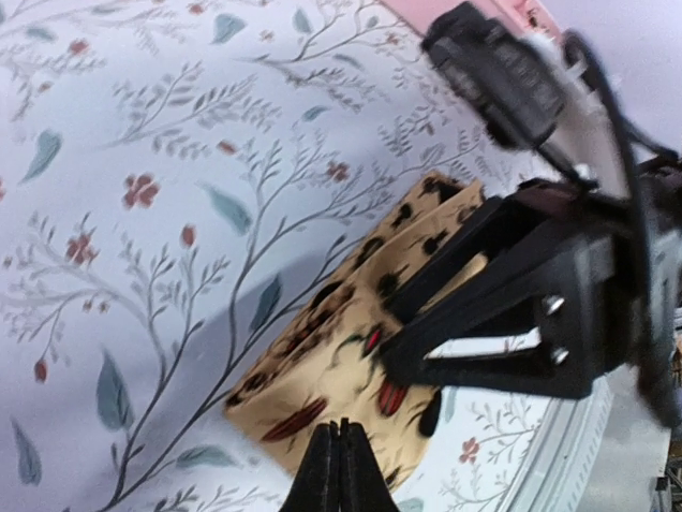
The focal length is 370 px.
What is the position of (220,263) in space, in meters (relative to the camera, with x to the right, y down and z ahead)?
(-0.051, 0.003, 0.150)

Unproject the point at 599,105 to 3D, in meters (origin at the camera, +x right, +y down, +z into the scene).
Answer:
(0.084, -0.048, 0.091)

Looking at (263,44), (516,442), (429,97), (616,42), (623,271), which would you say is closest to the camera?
(623,271)

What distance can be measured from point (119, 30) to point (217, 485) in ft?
0.746

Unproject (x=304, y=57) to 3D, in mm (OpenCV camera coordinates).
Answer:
(-24, -127, 211)

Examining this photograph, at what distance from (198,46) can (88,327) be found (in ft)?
0.514

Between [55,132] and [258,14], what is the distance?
0.497ft

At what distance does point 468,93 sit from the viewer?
0.118m

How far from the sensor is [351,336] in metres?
0.120

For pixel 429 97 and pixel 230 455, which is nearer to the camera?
pixel 230 455

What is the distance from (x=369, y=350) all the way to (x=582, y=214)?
3.46 inches

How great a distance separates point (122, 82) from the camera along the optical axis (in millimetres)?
144

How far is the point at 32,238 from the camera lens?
0.356 ft

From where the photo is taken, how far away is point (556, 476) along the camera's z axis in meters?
0.235

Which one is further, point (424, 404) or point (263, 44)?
point (263, 44)

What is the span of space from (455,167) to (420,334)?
0.582 feet

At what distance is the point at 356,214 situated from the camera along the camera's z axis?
7.73 inches

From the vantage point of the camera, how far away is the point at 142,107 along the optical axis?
14.7 cm

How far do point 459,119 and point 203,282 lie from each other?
0.248 m

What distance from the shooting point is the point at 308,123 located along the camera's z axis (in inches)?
7.74

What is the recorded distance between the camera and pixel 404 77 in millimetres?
262

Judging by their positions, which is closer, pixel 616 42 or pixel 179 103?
pixel 179 103

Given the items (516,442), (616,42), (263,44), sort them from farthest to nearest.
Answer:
(616,42), (516,442), (263,44)
